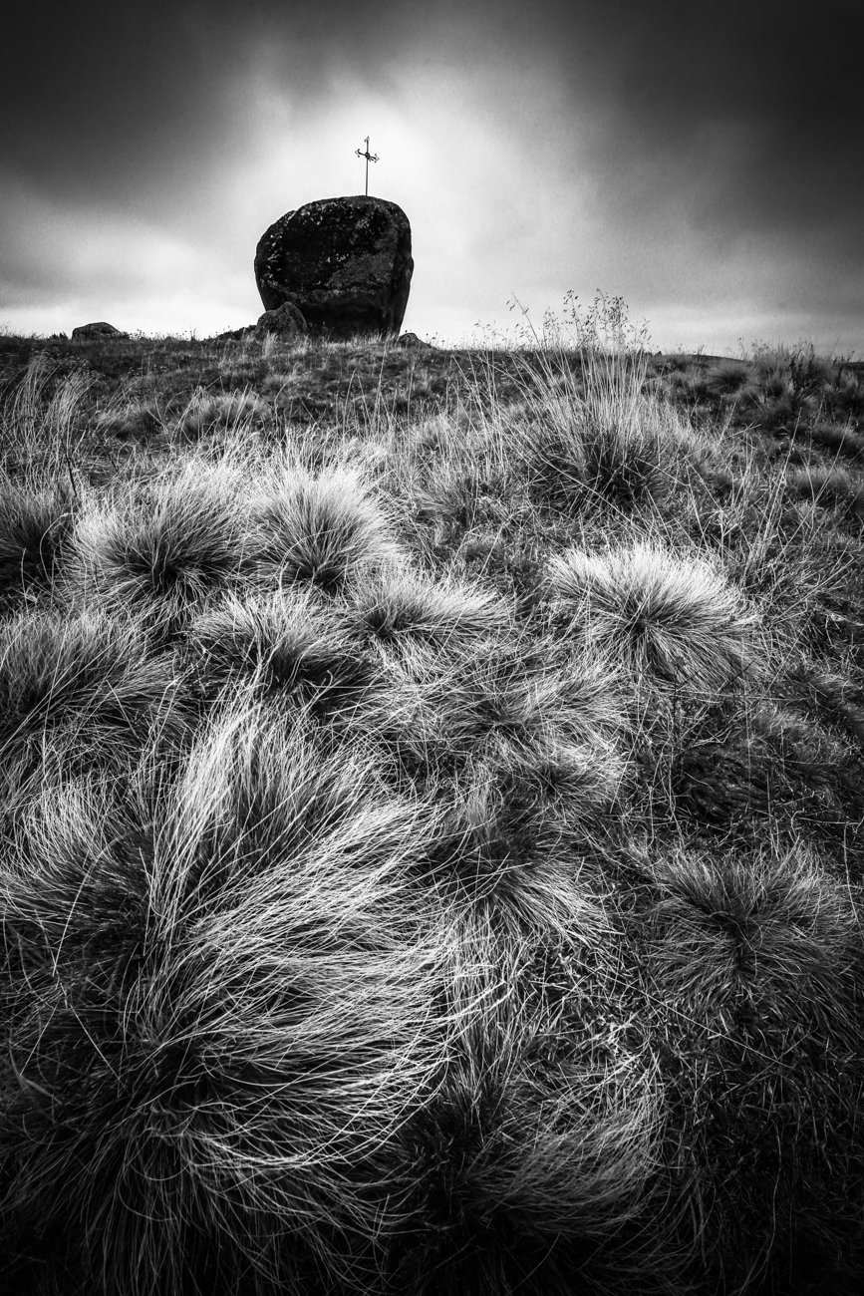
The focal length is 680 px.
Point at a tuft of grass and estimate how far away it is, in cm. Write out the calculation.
Location: (281, 651)
Endpoints: (189, 629), (375, 673)
Size in the image = sqrt((375 - 189)**2 + (673 - 629)**2) = 191 px
Real size ~ 48.0 cm
Distance = focal length * real size / size in the image = 680 * 48.0 / 191 = 170.9 cm
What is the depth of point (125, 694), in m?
1.577
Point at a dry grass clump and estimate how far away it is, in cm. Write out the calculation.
Location: (655, 610)
Endpoints: (551, 566), (745, 649)
Size in the image = sqrt((745 - 551)**2 + (649 - 566)**2) = 211 px
Real size ~ 62.6 cm
Distance = focal length * real size / size in the image = 680 * 62.6 / 211 = 201.7 cm
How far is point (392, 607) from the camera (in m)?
1.916
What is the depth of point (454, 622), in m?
1.920
